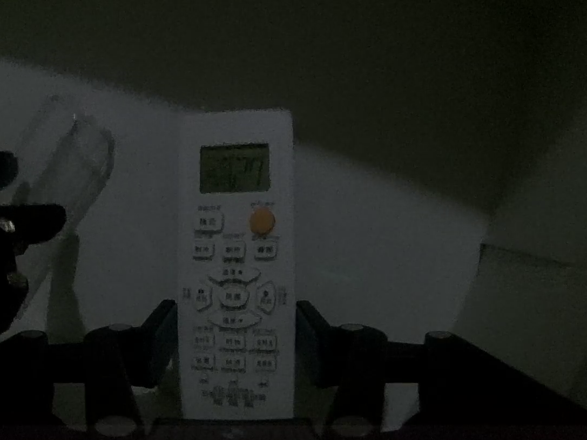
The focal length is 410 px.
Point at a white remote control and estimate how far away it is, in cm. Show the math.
Location: (236, 269)
Edge pixels: (178, 265), (293, 265)
Size in pixels = 293 - 178 = 115 px
Real size ≈ 3.5 cm
Distance from the camera = focal length · real size / size in pixels = 410 · 3.5 / 115 = 12.5 cm
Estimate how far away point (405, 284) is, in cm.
15.2
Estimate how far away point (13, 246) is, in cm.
11.1
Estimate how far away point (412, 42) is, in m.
0.150
